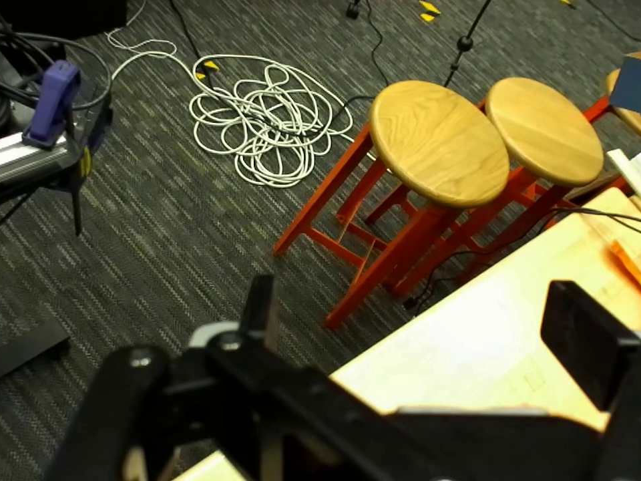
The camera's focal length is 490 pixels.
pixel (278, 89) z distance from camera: 200.8 centimetres
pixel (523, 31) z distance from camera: 332.1 centimetres
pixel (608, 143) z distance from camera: 252.9 centimetres
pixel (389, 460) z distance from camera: 7.2 centimetres
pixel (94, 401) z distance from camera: 9.2 centimetres
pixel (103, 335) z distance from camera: 122.1 centimetres
